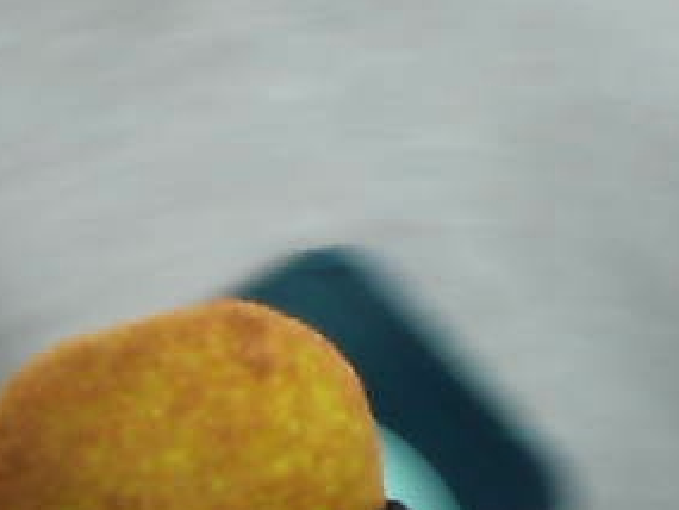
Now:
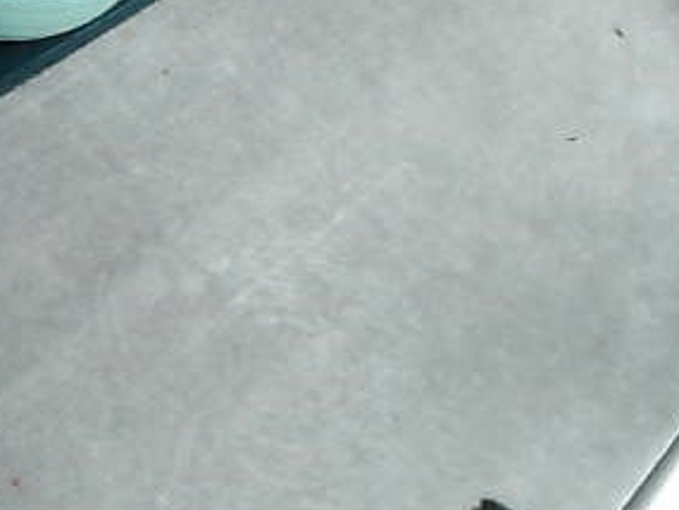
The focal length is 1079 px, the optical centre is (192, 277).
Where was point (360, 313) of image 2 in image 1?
out of view
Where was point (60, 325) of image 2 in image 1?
out of view
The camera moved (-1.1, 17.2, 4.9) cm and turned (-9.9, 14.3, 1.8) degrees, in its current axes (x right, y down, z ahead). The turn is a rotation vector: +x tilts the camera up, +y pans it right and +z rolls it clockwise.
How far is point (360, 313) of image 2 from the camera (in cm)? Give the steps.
Same point in image 1: out of view, so can't triangulate
Depth ≈ 38.4 cm
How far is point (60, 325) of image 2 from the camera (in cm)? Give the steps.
Same point in image 1: out of view, so can't triangulate
Depth ≈ 34.1 cm
